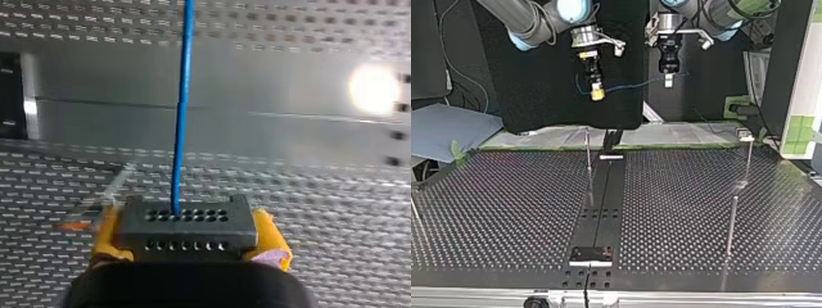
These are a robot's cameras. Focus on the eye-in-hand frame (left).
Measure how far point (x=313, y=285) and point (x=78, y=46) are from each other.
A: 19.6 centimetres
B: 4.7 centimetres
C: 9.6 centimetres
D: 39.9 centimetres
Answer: D: 39.9 centimetres
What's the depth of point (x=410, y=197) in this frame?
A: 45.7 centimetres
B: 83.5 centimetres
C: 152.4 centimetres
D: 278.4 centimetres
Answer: A: 45.7 centimetres
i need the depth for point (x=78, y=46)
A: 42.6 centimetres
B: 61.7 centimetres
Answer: A: 42.6 centimetres
